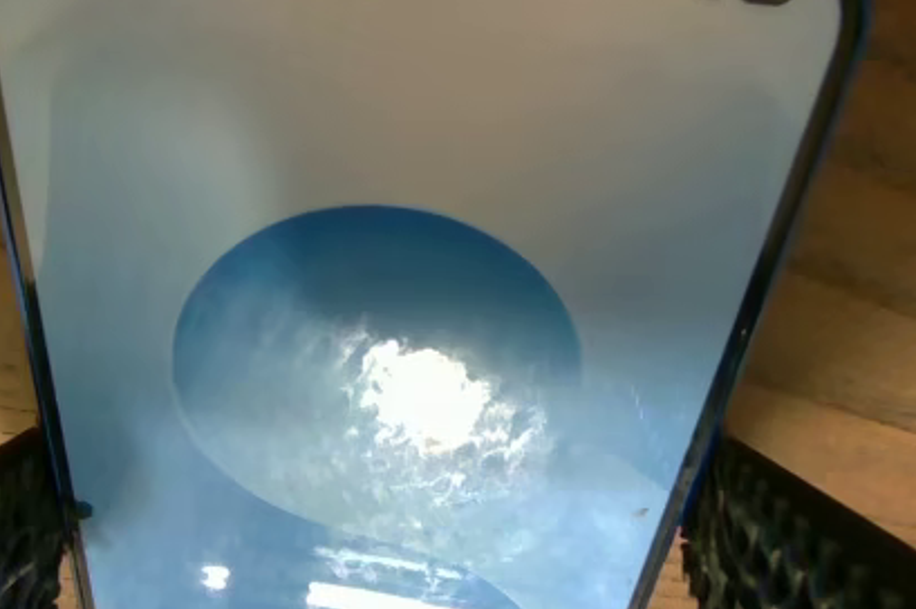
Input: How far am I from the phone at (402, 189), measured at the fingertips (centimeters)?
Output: About 4.5 centimeters.
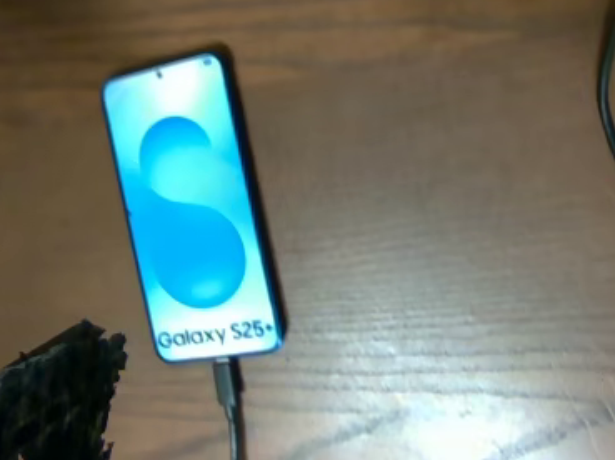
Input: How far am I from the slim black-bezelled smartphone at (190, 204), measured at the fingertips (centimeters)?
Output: About 20.9 centimeters.
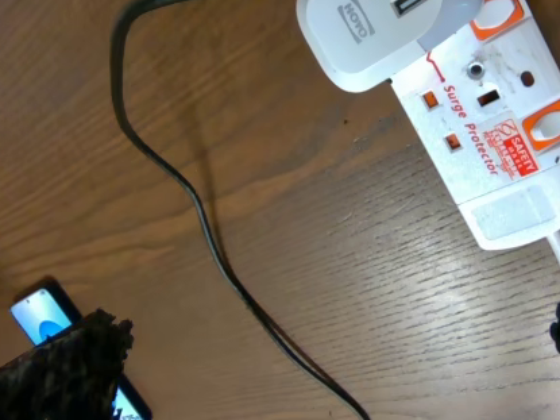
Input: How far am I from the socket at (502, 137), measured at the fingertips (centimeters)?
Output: About 14.1 centimeters.
